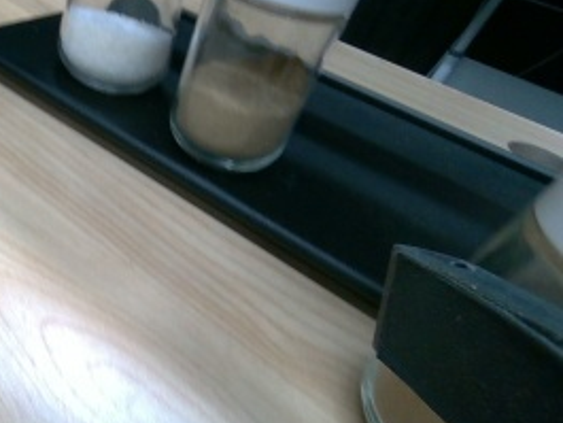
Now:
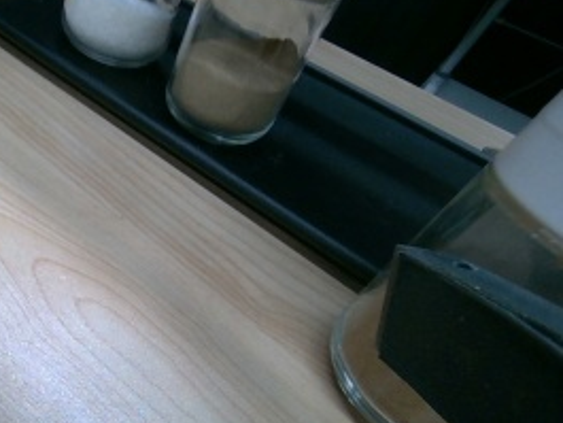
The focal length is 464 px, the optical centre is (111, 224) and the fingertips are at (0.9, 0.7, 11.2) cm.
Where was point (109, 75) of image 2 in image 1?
[110, 105]
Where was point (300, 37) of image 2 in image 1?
[309, 55]
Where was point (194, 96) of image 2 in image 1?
[199, 125]
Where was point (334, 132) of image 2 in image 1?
[349, 144]
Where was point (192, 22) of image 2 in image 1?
[193, 46]
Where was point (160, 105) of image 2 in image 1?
[164, 133]
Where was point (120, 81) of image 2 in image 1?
[121, 111]
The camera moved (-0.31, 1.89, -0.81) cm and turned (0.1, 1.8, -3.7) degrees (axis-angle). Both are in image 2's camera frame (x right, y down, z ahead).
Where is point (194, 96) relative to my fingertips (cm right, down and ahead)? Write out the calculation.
Match in image 1: (199, 125)
Lens distortion: small
Without the rotation = (199, 125) rotated by (-0.1, -1.8, 3.7) degrees = (190, 132)
Disparity in y = 132 − 96 = 36 px
Pixels from centre = 132 − 224 = -92 px
Depth = (focal length × move down − pixels from centre × move ahead) ÷ disparity = (464 × 1.89 − (-92) × (-0.81)) ÷ 36 = (876.96 − 74.52) ÷ 36 = 802.44 ÷ 36 = 22.3 cm
Right of the camera = (x − centre x) × depth ÷ focal length = (194 − 111) × 22.3 ÷ 464 = 4.0 cm
Down from the camera = (y − centre y) × depth ÷ focal length = (96 − 224) × 22.3 ÷ 464 = -6.2 cm
From the fingertips = (right, down, depth) − fingertips = (4.0, -6.2, 22.3) − (0.9, 0.7, 11.2) = (3.1, -6.9, 11.1) cm
Is that point where the fingertips would close? no
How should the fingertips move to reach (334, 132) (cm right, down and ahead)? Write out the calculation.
Match in image 1: (349, 144)
Lens distortion: small
Without the rotation = (349, 144) rotated by (-0.1, -1.8, 3.7) degrees = (335, 161)
Disparity in y = 161 − 132 = 29 px
Pixels from centre = 161 − 224 = -63 px
Depth = (focal length × move down − pixels from centre × move ahead) ÷ disparity = (464 × 1.89 − (-63) × (-0.81)) ÷ 29 = (876.96 − 51.03) ÷ 29 = 825.93 ÷ 29 = 28.5 cm
Right of the camera = (x − centre x) × depth ÷ focal length = (334 − 111) × 28.5 ÷ 464 = 13.7 cm
Down from the camera = (y − centre y) × depth ÷ focal length = (132 − 224) × 28.5 ÷ 464 = -5.7 cm
From the fingertips = (right, down, depth) − fingertips = (13.7, -5.7, 28.5) − (0.9, 0.7, 11.2) = (12.8, -6.4, 17.3) cm
Is that point where the fingertips would close? no
